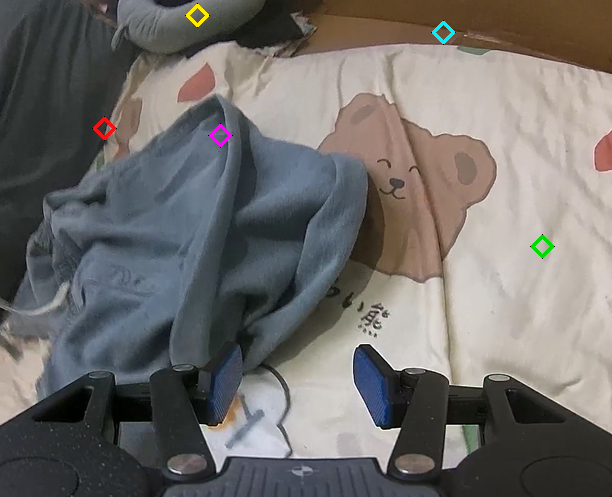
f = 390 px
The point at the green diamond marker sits 24 cm from the camera.
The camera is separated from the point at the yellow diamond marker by 52 cm.
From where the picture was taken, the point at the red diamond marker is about 63 cm away.
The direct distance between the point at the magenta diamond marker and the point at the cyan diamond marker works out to 33 cm.
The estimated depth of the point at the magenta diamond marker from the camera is 43 cm.
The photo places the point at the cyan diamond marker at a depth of 44 cm.
